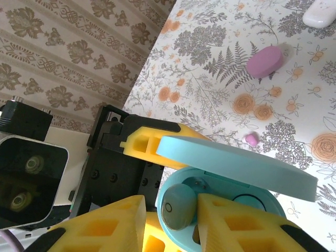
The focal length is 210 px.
**Question:** How far is the closed case located at <236, 164> from the fingertips, broken down into sideways, up-down and forward-back (meters)?
**Answer:** right: 0.019 metres, up: 0.036 metres, back: 0.019 metres

**Question:** What's the approach-axis offset to the loose earbud located at <252, 139> from the fingertips (meters)?
**Answer:** ~0.230 metres

**Question:** so is the loose earbud located at <252, 139> left of the tool tip or what
Yes or no?
**Answer:** no

